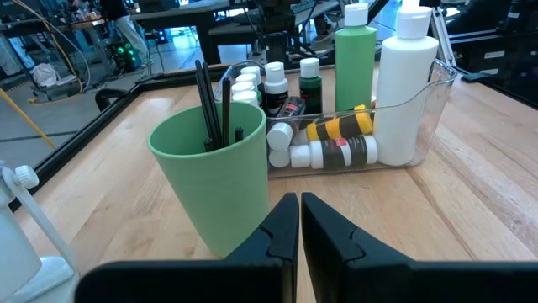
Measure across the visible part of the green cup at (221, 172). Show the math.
Physical size ≈ 7.4 cm
Edges: (178, 198), (266, 146)
Size in the image = √((266 - 178)² + (198 - 146)²) = 102 px
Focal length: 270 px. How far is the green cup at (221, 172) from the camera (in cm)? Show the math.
Distance from the camera = focal length × physical size / size in the image = 270 × 7.4 / 102 = 19.6 cm
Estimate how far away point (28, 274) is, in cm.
19.8
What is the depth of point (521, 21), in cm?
64.3
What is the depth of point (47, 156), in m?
0.43
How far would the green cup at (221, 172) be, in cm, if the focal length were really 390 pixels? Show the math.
Distance from the camera = focal length × physical size / size in the image = 390 × 7.4 / 102 = 28.3 cm
